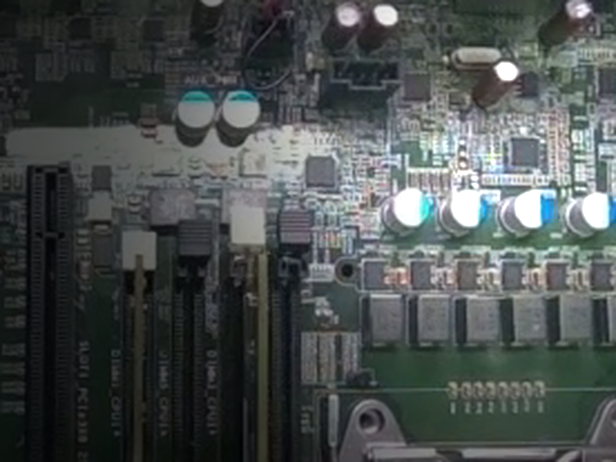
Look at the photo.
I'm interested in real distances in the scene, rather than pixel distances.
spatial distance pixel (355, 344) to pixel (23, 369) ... 7.1 cm
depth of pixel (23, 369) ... 17.6 cm
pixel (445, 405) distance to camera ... 19.3 cm
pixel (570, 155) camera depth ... 20.8 cm
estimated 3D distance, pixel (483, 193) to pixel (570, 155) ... 2.2 cm
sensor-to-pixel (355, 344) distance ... 19.1 cm
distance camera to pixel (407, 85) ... 20.3 cm
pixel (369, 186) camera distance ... 19.8 cm
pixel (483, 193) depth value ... 20.2 cm
